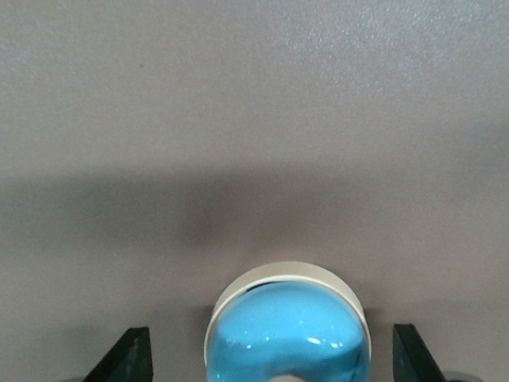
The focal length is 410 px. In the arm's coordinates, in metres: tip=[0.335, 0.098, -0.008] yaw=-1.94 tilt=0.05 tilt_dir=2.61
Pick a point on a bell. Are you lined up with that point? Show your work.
Bell: pixel (287, 353)
Going straight down, the gripper lands at: (271, 333)
Offset right in the picture ≈ 0.007 m
Offset up in the picture ≈ 0.012 m, after correcting for the viewing angle (in raw pixels, the point is below the landing spot)
Picture right, in the arm's axes = (cos(yaw), sin(yaw)) = (cos(-1.94), sin(-1.94)) = (-0.361, -0.933)
Picture up, in the arm's axes = (-sin(yaw), cos(yaw)) = (0.933, -0.361)
Move = offset right × picture right + offset up × picture up = 0.007 × (-0.361, -0.933) + 0.012 × (0.933, -0.361) = (0.009, -0.011) m
New position = tip + move = (0.335, 0.098) + (0.009, -0.011) = (0.344, 0.087) m
Length of the move = √(0.009² + (-0.011)²) = 0.014 m
Lined up (within 0.02 m)? 0.014 < 0.02, so yes
